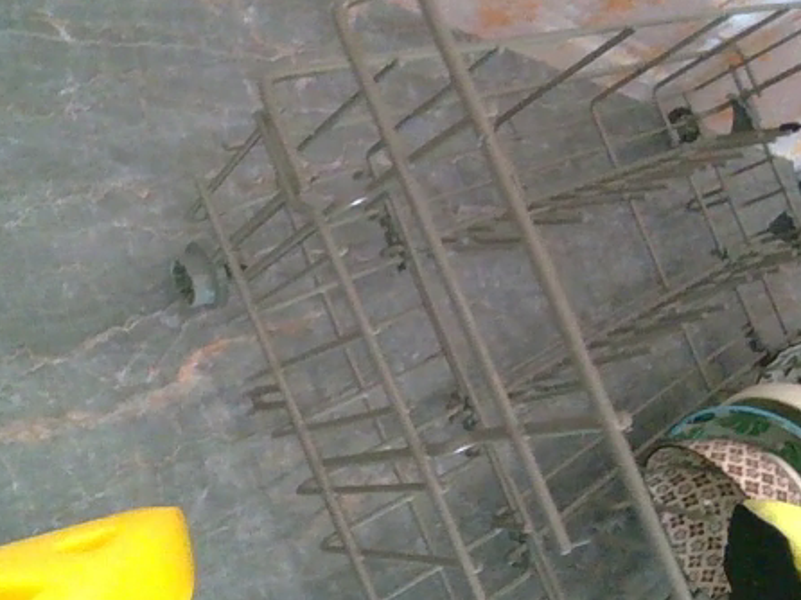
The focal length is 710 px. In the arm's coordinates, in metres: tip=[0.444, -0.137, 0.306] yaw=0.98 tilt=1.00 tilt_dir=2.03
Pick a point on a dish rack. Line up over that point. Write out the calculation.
Dish rack: at (433, 132)
Going straight down, the gripper lands at: (72, 547)
Offset right in the picture ≈ 0.186 m
Offset up in the picture ≈ 0.276 m
Picture right, in the arm's axes = (cos(yaw), sin(yaw)) = (cos(0.98), sin(0.98)) = (0.557, 0.830)
Picture up, in the arm's axes = (-sin(yaw), cos(yaw)) = (-0.830, 0.557)
Move = offset right × picture right + offset up × picture up = 0.186 × (0.557, 0.830) + 0.276 × (-0.830, 0.557) = (-0.125, 0.308) m
New position = tip + move = (0.444, -0.137) + (-0.125, 0.308) = (0.319, 0.171) m
Distance to move = √((-0.125)² + 0.308²) = 0.332 m
Lined up already (within 0.02 m)? 0.332 ≥ 0.02, so no
